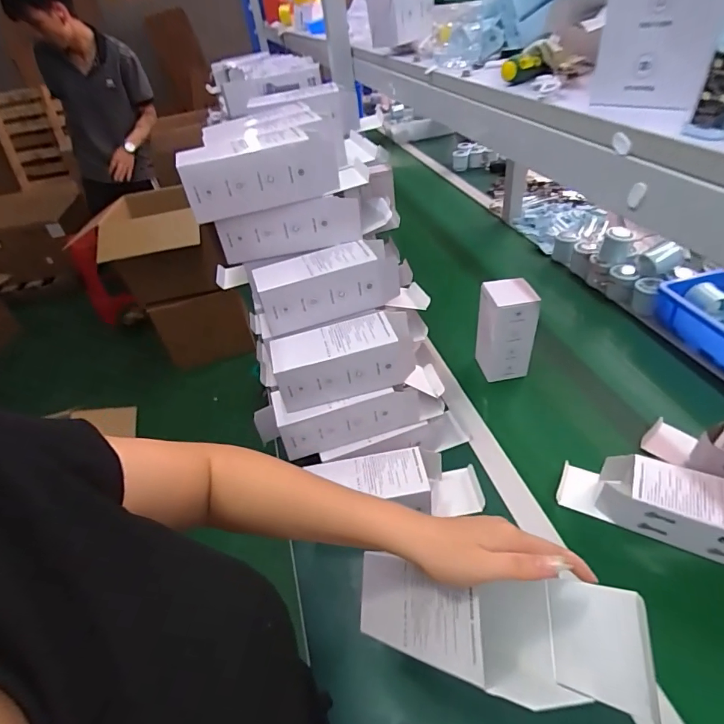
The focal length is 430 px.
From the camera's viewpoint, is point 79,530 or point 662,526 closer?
point 79,530

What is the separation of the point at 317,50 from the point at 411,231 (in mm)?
589

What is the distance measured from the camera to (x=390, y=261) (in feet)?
1.968

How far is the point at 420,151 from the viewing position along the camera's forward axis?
73.50 inches

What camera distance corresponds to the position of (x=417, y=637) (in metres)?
0.343

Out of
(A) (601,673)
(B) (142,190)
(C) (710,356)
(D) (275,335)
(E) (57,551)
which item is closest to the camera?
(E) (57,551)

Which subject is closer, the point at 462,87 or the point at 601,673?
the point at 601,673

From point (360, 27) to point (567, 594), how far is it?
1.141 metres

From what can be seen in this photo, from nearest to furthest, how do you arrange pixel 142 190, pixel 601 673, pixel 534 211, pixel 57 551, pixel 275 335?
pixel 57 551
pixel 601 673
pixel 275 335
pixel 534 211
pixel 142 190

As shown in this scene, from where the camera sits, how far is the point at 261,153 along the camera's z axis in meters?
0.529

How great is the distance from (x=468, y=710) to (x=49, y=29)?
2.586 metres

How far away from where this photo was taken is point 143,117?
6.791 ft

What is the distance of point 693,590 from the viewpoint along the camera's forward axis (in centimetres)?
50.7

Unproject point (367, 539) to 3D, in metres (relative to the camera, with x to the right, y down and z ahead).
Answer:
(0.004, 0.137, 0.334)

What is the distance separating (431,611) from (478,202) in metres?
1.318

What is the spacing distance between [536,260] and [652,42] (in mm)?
831

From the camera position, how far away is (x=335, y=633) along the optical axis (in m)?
0.505

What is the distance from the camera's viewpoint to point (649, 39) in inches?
12.11

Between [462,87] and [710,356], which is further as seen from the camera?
[710,356]

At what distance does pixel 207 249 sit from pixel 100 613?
1.668 meters

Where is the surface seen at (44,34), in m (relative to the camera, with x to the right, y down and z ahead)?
(-1.292, -1.334, 1.767)

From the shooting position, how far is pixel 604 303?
929mm

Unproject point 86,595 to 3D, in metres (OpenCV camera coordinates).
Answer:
(-0.120, 0.102, 0.189)
